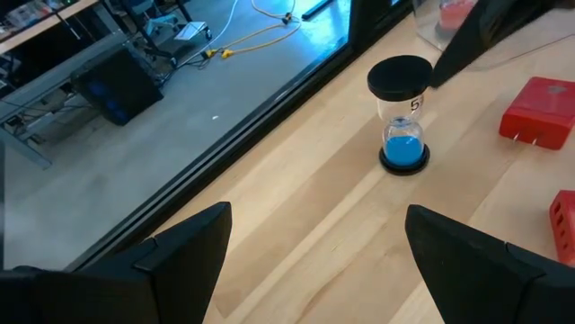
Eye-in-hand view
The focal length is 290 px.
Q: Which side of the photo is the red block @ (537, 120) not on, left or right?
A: Left
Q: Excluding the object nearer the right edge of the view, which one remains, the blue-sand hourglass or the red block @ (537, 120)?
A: The blue-sand hourglass
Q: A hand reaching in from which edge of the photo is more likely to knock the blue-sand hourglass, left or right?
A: Right
